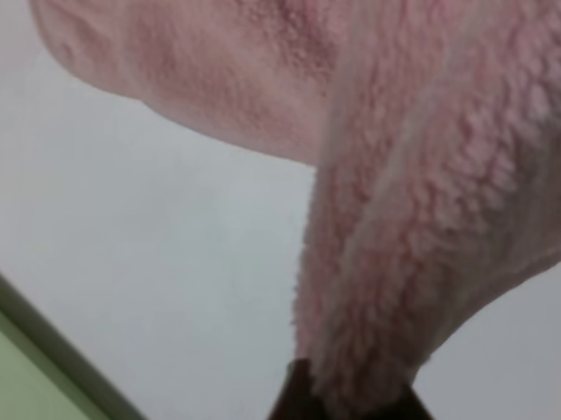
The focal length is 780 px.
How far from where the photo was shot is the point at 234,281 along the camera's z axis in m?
0.299

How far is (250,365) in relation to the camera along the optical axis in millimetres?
309

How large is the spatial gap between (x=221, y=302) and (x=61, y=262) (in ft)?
0.238

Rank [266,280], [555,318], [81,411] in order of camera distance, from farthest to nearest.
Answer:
[81,411] → [266,280] → [555,318]

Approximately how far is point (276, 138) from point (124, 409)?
14.6 centimetres

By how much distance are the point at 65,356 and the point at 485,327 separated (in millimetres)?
182

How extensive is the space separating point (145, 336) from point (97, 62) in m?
0.112

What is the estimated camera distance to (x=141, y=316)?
321 mm

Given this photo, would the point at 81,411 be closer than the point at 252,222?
No

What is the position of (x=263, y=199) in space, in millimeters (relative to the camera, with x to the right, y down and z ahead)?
(-6, -4, 282)

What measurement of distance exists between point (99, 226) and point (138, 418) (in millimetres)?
88

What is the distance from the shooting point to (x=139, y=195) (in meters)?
0.301

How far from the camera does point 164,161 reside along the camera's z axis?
0.293 meters

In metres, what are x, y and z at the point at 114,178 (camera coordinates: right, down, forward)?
(-0.064, -0.012, 0.303)

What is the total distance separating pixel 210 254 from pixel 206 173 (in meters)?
0.032

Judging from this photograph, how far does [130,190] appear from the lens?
302mm

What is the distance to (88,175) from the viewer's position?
12.11 inches

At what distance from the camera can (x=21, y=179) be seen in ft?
1.052

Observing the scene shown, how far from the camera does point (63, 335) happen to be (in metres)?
0.340

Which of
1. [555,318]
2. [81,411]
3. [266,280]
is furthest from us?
[81,411]

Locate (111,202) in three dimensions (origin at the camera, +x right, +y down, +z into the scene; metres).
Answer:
(-0.066, -0.003, 0.307)

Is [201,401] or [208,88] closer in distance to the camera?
[208,88]

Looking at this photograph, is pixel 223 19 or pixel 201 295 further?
pixel 201 295
